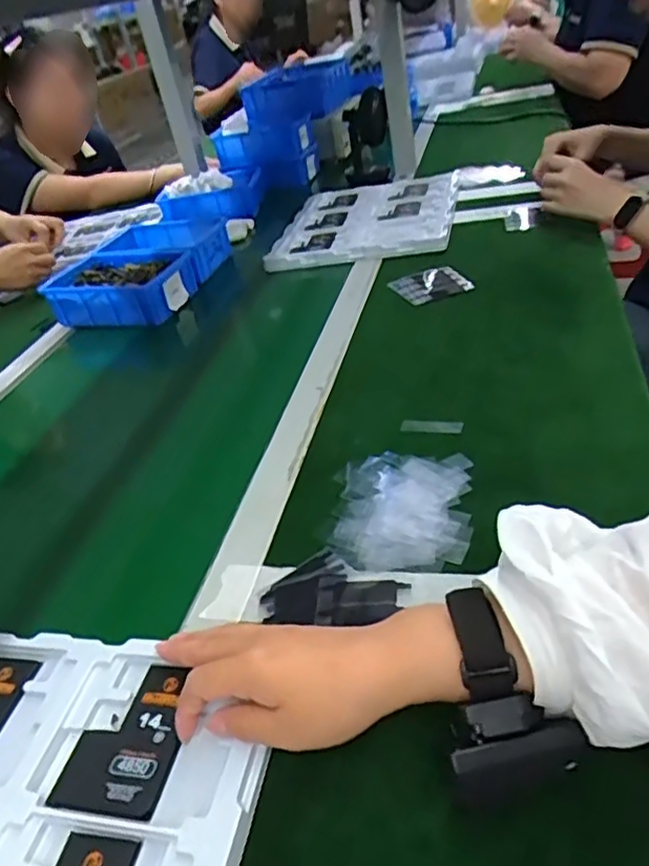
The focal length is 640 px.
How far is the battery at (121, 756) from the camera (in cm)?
39.0
